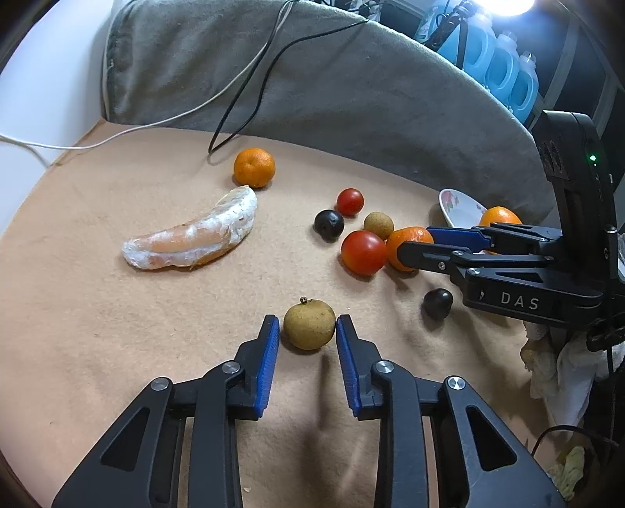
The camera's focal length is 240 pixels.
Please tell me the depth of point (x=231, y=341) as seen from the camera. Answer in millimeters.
115 millimeters

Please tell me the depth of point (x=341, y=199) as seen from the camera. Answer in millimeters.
203 millimeters

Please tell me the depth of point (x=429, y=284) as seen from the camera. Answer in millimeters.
188 millimeters

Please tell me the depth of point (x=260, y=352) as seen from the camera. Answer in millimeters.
88 millimeters

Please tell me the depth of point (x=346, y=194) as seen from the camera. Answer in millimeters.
202 millimeters

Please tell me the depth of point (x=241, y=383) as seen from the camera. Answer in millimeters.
74 millimeters

